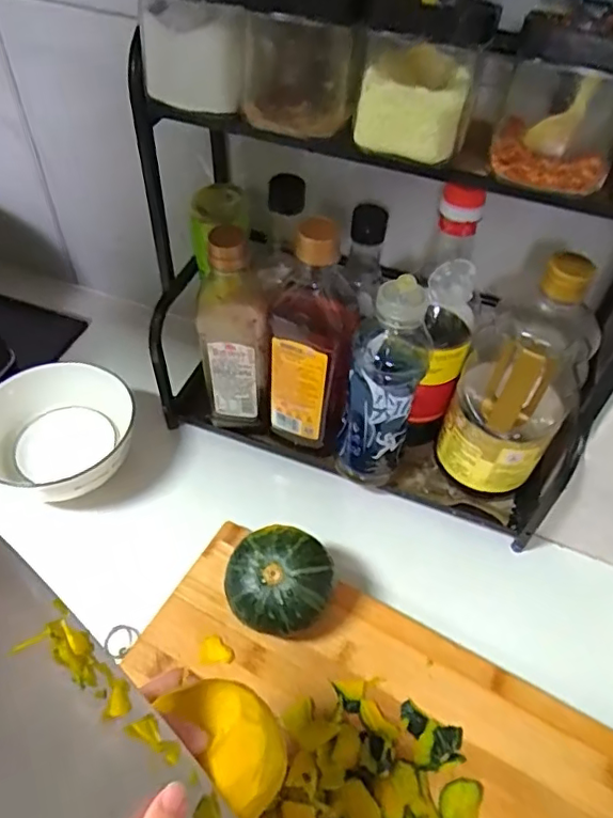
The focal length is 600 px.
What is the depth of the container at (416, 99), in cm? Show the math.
Edge pixels: (426, 41), (404, 159)
Actual span ≈ 7.6 cm
Span in pixels = √((426 − 404)² + (159 − 41)²) = 120 px
Depth = focal length × actual span ÷ span in pixels = 600 × 7.6 ÷ 120 = 38.0 cm
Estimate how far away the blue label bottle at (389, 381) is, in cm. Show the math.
Edge pixels: (404, 275), (368, 485)
Actual span ≈ 19.3 cm
Span in pixels = √((404 − 368)² + (485 − 275)²) = 213 px
Depth = focal length × actual span ÷ span in pixels = 600 × 19.3 ÷ 213 = 54.4 cm
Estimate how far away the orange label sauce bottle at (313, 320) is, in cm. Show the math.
Edge pixels: (313, 216), (313, 450)
Actual span ≈ 21.4 cm
Span in pixels = 450 − 216 = 234 px
Depth = focal length × actual span ÷ span in pixels = 600 × 21.4 ÷ 234 = 54.9 cm
